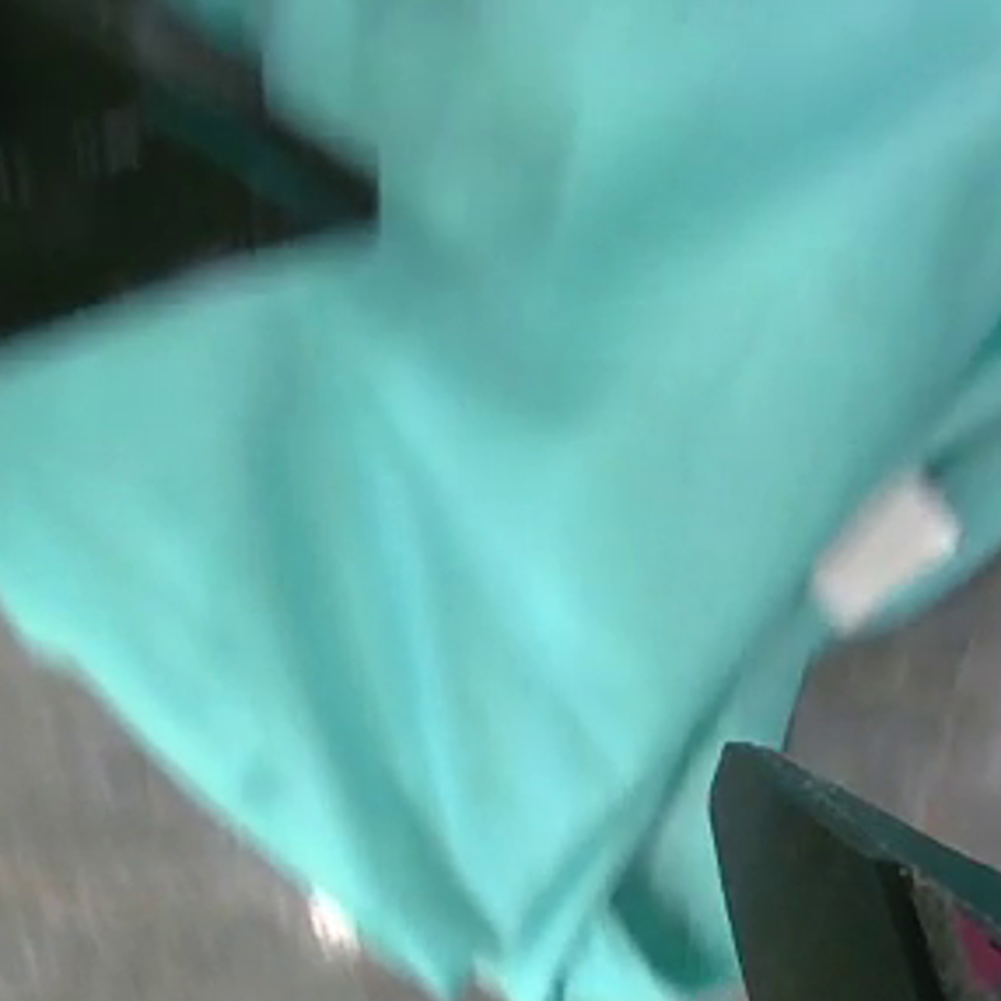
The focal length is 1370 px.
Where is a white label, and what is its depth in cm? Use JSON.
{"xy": [901, 533], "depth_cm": 24.6}
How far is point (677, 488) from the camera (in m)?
0.230
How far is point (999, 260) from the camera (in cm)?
21.6
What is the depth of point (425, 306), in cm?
25.6
